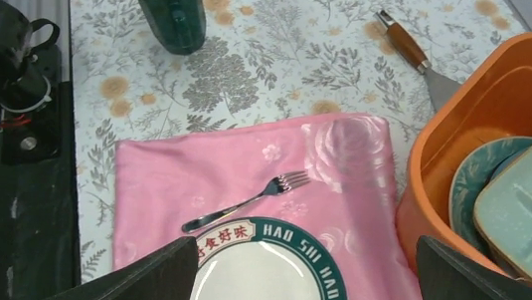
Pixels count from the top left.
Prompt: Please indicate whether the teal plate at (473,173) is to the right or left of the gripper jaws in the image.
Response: Right.

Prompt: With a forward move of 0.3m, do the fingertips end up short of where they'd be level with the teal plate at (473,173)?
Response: No.

